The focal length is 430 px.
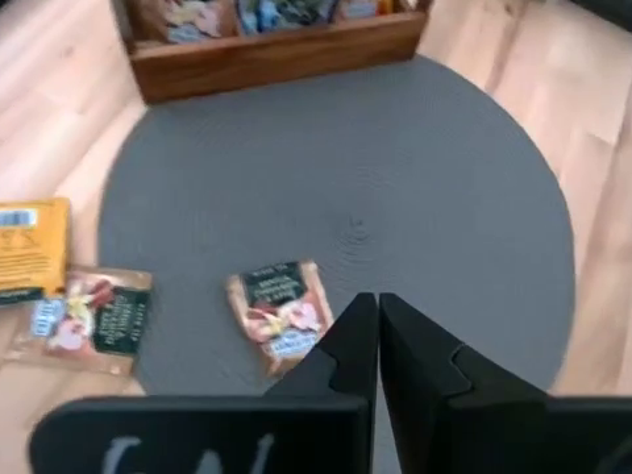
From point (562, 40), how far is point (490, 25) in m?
0.084

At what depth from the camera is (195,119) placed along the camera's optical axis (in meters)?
0.345

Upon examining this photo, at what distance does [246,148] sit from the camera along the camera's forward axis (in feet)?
1.124

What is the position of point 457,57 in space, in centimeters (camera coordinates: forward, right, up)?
(41.0, 13.9, 17.6)

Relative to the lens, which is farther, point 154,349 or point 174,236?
point 174,236

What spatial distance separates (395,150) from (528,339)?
185mm

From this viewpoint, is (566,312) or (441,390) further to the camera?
(566,312)

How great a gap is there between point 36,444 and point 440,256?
320 millimetres

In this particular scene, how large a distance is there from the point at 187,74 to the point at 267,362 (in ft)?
0.722

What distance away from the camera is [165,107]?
345mm

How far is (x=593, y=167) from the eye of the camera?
38.6 centimetres

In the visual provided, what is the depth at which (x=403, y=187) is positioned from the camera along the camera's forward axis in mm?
349

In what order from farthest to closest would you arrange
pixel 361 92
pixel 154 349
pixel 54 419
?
pixel 361 92 > pixel 154 349 > pixel 54 419

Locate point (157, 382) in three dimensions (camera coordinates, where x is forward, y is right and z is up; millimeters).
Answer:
(275, -100, -93)

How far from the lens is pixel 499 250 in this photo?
0.341 metres

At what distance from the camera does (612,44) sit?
450 mm

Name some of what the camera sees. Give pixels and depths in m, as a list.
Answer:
- dark tea packet [281,310]: 0.295 m
- yellow packet [5,250]: 0.283 m

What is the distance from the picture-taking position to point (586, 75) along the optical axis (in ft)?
1.402
